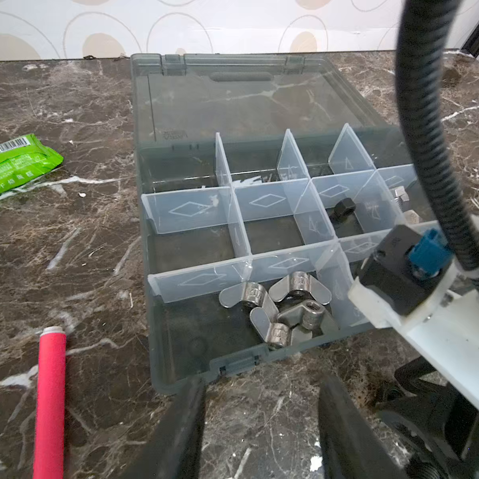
Q: Relative to my gripper, is the green packet at x=5, y=166 on the left or the right? Tell me briefly.
A: Left.
Q: Can you tell how far the green packet at x=5, y=166 is from the camera? Tell me briefly.
A: Estimated at 248 millimetres.
Q: how much further does the gripper need to advance to be level with the lid at x=254, y=95
Tell me briefly.
A: About 373 millimetres along the axis.
